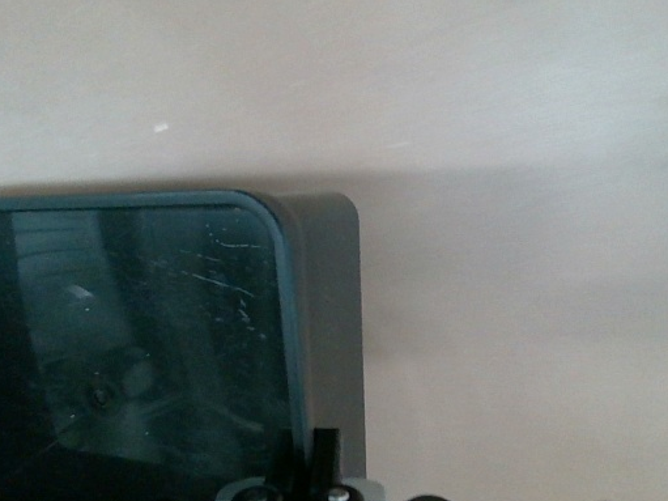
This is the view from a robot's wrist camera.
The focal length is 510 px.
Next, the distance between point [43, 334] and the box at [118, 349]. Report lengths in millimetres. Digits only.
40
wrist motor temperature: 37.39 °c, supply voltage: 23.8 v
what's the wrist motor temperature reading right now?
37.39 °c
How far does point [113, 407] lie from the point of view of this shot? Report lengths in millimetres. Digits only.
251
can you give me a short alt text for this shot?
a dark, shiny object with rounded corners sits against a plain pale surface.
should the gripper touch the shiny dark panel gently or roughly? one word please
gently
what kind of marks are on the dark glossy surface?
thin whitish scratches
